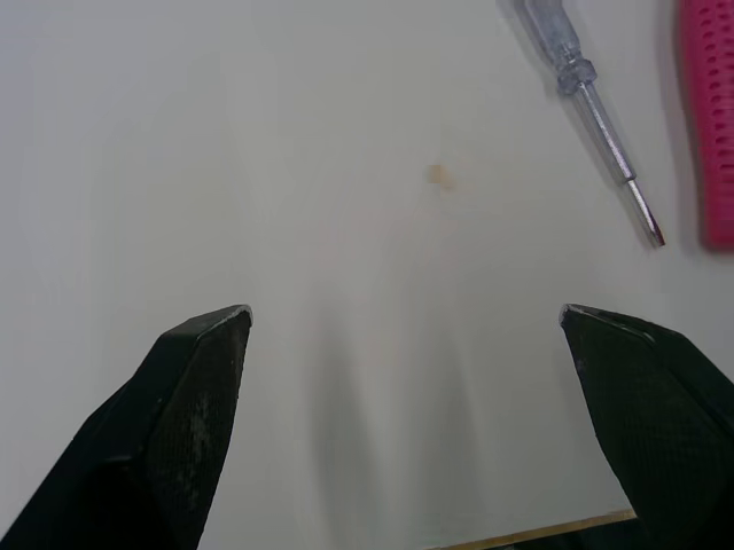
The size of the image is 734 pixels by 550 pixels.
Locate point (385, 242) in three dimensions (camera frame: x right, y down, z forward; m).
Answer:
(0.006, -0.013, 0.159)

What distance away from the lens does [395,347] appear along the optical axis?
15.1 cm

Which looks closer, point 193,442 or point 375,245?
point 193,442

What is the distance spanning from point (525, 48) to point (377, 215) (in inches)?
3.32

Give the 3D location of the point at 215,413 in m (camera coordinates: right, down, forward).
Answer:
(-0.027, 0.023, 0.077)

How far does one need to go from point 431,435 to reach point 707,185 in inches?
4.67

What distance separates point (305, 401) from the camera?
150mm

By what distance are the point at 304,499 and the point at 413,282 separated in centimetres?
7.8

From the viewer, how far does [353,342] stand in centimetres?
15.3

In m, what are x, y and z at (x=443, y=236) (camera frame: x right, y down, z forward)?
(0.025, -0.015, 0.156)

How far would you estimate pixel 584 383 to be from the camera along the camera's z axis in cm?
9.2

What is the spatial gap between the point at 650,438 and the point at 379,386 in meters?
0.089

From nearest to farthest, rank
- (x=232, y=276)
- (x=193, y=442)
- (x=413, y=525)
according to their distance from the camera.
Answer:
(x=193, y=442)
(x=413, y=525)
(x=232, y=276)

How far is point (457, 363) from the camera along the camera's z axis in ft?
0.483

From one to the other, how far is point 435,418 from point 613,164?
0.105 m

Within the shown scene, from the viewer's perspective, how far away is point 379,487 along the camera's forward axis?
0.468 ft

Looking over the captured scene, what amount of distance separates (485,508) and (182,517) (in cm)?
10.3

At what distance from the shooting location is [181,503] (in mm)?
64

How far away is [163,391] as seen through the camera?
0.204ft

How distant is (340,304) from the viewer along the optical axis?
0.156 m

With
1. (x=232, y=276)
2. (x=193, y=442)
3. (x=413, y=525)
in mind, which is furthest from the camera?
(x=232, y=276)

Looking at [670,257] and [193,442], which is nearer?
[193,442]
